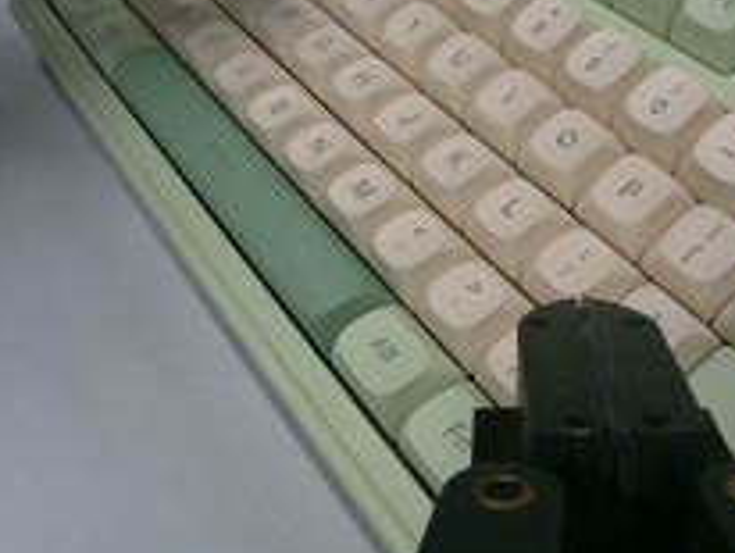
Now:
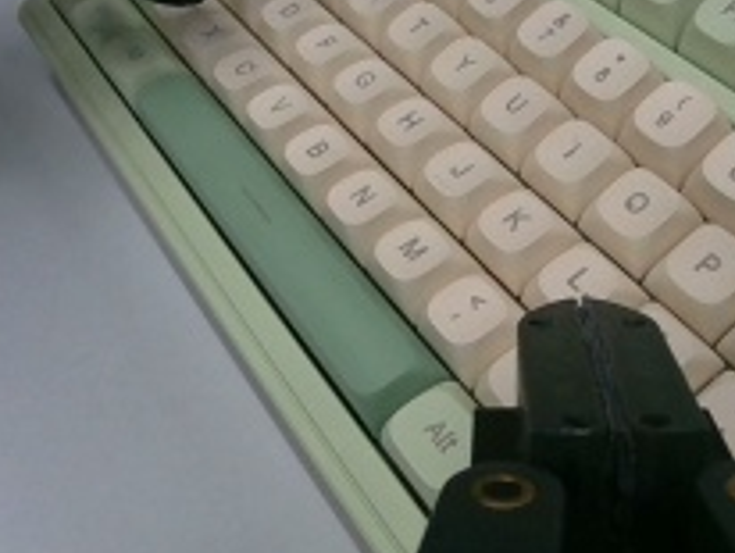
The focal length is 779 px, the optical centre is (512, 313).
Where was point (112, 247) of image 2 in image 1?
[95, 213]
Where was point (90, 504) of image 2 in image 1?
[72, 441]
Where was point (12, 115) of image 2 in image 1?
[3, 100]
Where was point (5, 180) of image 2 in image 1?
out of view
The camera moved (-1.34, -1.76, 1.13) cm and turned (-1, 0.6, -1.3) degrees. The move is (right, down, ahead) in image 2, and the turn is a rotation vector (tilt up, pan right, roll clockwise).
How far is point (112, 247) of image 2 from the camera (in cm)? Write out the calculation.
In image 1: (95, 213)
Lens distortion: small
Corrected for the turn = (95, 213) rotated by (1, -0.6, 1.3) degrees = (86, 189)
Shift in y = 189 - 247 = -58 px
Pixels from centre = 189 - 313 = -124 px
Depth = (focal length · move down - pixels from centre · move ahead) / shift = (779 · (-1.76) - (-124) · 1.13) / (-58) = (-1371.04 - (-140.12)) / (-58) = -1230.92 / (-58) = 21.2 cm
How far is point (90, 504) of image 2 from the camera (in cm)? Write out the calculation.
In image 1: (72, 441)
Lens distortion: small
Corrected for the turn = (72, 441) rotated by (1, -0.6, 1.3) degrees = (60, 418)
Shift in y = 418 - 504 = -86 px
Pixels from centre = 418 - 313 = 105 px
Depth = (focal length · move down - pixels from centre · move ahead) / shift = (779 · (-1.76) - 105 · 1.13) / (-86) = (-1371.04 - 118.65) / (-86) = -1489.69 / (-86) = 17.3 cm
